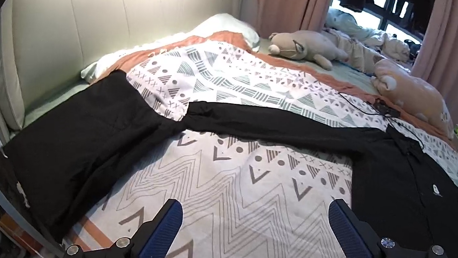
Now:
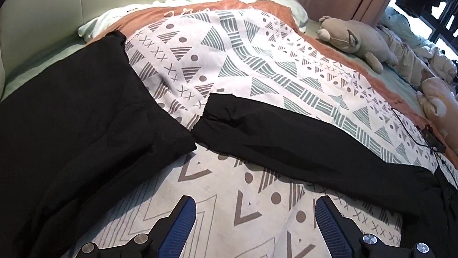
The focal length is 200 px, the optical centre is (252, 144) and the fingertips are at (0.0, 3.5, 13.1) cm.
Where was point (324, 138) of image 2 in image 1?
[275, 116]
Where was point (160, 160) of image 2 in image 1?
[165, 134]
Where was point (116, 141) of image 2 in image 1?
[138, 125]
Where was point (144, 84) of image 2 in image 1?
[145, 101]
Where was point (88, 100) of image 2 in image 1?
[114, 109]
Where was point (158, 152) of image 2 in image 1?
[163, 129]
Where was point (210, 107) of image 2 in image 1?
[190, 108]
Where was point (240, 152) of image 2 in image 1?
[213, 128]
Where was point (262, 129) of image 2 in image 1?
[226, 115]
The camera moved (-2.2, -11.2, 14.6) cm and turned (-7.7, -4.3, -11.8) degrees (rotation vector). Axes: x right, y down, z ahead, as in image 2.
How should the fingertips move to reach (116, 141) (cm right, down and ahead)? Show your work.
In image 1: (138, 125)
Lens distortion: too large to triangulate
Depth ≈ 17.2 cm
Right of the camera ≈ -14.1 cm
Down from the camera ≈ -0.3 cm
From the fingertips = (right, down, depth) − fingertips = (-14.1, -0.3, 17.2) − (0.0, 3.5, 13.1) = (-14.1, -3.8, 4.1) cm
Would the fingertips close on that exact spot? no
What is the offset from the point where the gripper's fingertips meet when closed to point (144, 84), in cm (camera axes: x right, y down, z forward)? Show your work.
In image 1: (145, 101)
Lens distortion: too large to triangulate
Depth ≈ 27.8 cm
Right of the camera ≈ -17.4 cm
Down from the camera ≈ -9.6 cm
From the fingertips = (right, down, depth) − fingertips = (-17.4, -9.6, 27.8) − (0.0, 3.5, 13.1) = (-17.4, -13.1, 14.7) cm
Would the fingertips close on that exact spot? no
